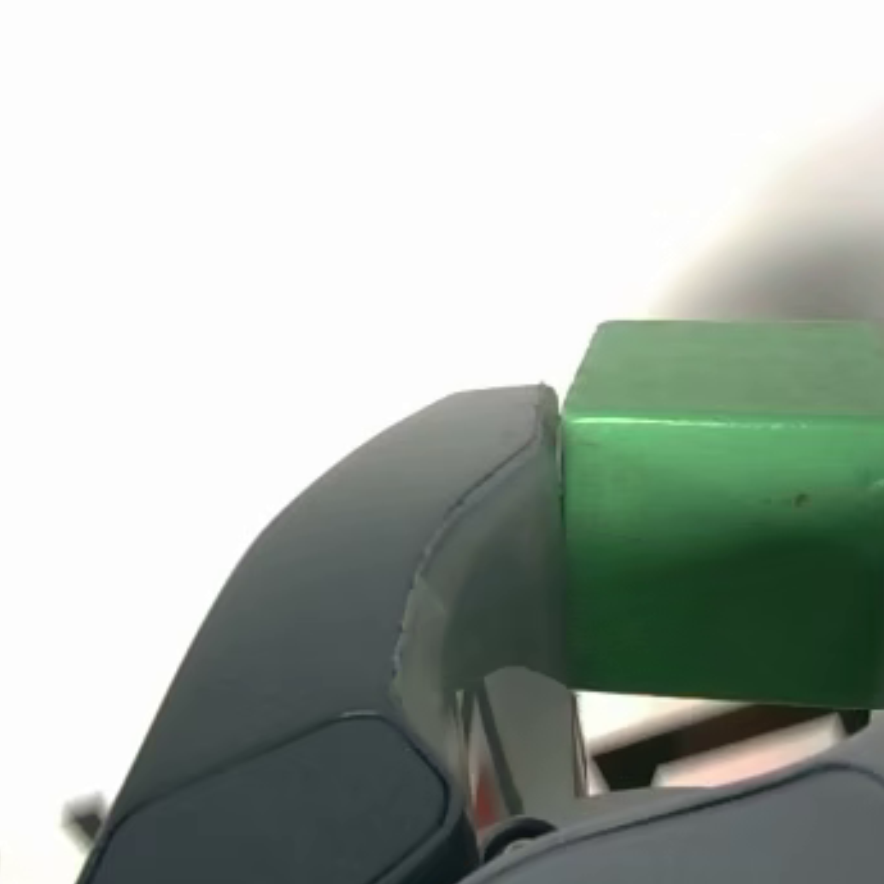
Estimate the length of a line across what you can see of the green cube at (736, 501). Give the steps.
True size ~ 5.0 cm
Edge pixels: (734, 699), (739, 322)
Size in the image = sqrt((739 - 734)**2 + (699 - 322)**2) = 377 px
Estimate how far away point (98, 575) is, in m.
0.317
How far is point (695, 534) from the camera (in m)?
0.112
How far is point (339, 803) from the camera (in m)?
0.069
